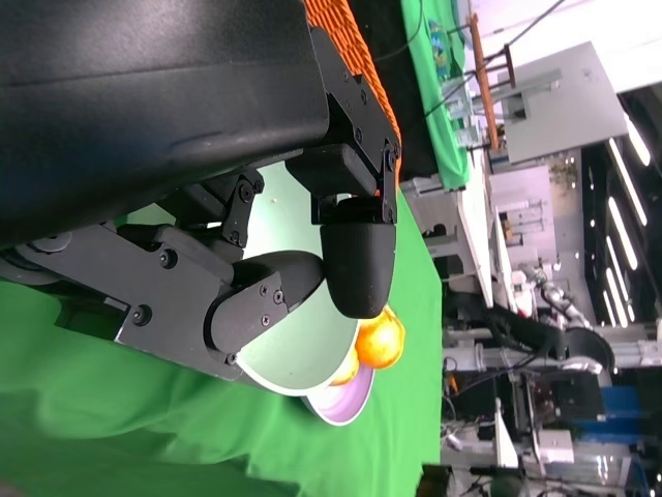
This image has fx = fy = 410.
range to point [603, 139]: 1116 mm
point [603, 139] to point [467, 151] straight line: 414 mm
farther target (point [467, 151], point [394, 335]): point [467, 151]
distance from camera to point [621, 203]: 4056 mm
